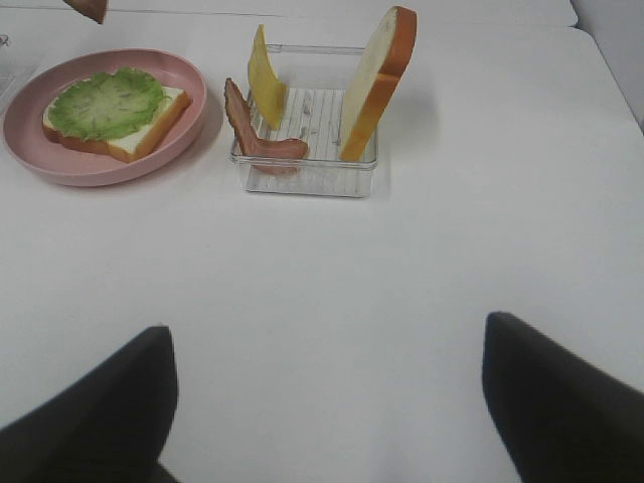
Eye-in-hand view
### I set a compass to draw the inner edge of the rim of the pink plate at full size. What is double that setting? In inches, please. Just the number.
7.8

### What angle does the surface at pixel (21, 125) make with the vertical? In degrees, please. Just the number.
42

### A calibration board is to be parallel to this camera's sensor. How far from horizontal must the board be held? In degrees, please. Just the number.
38

